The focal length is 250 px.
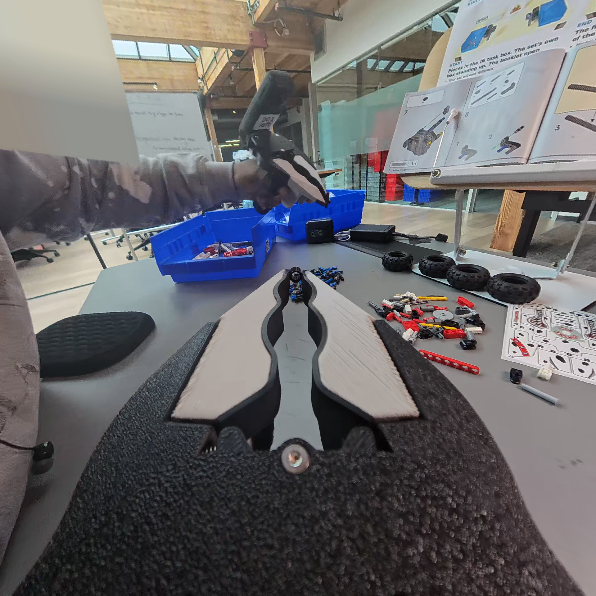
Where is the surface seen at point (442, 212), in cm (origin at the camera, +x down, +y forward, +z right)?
(-130.6, 380.4, 219.4)

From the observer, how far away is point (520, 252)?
1701 millimetres

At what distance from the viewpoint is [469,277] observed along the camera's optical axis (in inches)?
14.32

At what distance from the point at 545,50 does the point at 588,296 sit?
0.305 meters

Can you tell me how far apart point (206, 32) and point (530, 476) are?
6370 millimetres

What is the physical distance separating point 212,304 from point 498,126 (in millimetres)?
483

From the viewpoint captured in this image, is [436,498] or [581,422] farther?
[581,422]

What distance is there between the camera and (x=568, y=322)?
291 mm

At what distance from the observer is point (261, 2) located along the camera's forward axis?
13.495 ft

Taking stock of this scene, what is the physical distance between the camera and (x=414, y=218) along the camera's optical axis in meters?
3.631

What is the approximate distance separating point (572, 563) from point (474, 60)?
1.742 feet

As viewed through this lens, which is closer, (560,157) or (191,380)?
(191,380)

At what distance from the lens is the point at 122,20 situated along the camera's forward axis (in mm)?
3668

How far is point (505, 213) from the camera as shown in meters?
2.112

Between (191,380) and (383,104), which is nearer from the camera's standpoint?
(191,380)

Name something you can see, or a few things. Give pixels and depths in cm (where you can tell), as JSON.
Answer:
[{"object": "tabletop", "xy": [516, 451], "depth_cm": 18.0}, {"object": "high windows", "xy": [151, 50]}]

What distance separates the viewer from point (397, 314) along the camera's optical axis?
34.0 centimetres

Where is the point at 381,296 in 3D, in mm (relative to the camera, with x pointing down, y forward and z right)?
(-3, 398, 132)
